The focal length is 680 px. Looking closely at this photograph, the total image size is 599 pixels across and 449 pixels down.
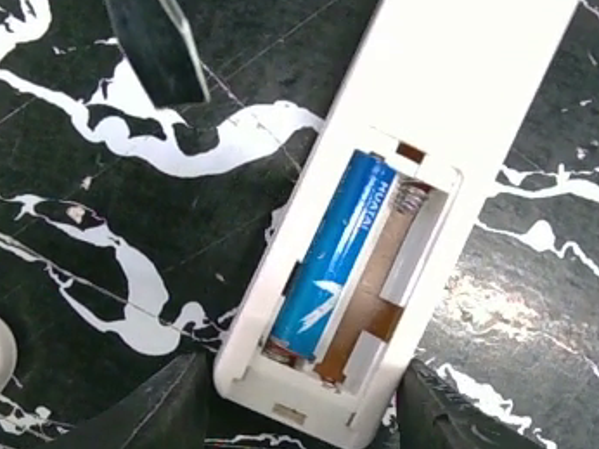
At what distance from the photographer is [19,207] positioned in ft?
0.489

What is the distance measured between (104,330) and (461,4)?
0.332 feet

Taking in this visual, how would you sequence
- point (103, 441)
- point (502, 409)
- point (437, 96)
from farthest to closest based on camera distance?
point (502, 409) > point (437, 96) > point (103, 441)

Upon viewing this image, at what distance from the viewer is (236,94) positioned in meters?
0.154

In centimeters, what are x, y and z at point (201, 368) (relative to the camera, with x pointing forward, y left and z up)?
(13.9, 2.0, -3.0)

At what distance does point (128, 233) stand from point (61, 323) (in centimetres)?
2.5

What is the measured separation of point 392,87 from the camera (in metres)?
0.136

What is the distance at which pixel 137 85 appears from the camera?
0.152 m

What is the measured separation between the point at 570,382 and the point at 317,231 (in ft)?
0.242

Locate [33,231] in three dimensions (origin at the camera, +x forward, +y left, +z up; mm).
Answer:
(149, 58, -2)

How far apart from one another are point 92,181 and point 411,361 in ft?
0.261

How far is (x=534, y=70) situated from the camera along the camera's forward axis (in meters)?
0.134

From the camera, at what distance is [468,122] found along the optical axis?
13.5cm

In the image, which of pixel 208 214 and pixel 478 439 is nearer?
pixel 478 439

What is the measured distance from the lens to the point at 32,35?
150 millimetres

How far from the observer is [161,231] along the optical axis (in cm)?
15.1

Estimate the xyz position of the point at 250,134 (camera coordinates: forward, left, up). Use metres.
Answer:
(0.154, 0.011, 0.020)

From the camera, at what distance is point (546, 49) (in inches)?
5.27

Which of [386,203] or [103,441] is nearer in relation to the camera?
[103,441]

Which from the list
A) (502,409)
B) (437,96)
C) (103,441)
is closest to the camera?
(103,441)

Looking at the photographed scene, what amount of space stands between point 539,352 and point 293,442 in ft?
0.204

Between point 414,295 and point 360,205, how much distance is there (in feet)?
0.070
